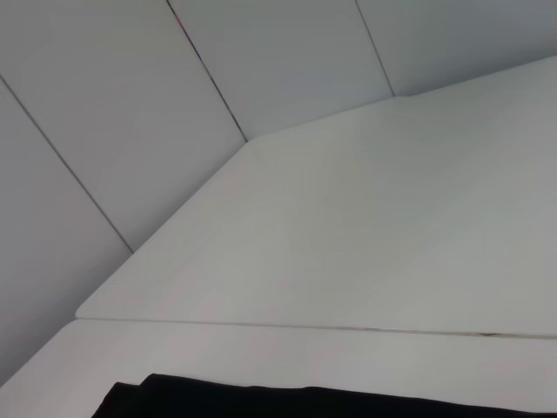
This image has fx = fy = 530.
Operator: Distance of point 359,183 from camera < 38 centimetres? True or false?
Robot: False
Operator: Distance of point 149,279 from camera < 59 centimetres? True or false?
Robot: False
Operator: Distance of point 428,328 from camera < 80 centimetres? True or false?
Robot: True
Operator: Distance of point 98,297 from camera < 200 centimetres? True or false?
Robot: True
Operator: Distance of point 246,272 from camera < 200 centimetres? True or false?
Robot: True
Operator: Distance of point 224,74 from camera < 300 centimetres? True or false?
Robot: True
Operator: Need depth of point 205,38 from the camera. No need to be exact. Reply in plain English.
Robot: The distance between the lens and point 205,38 is 113 centimetres.
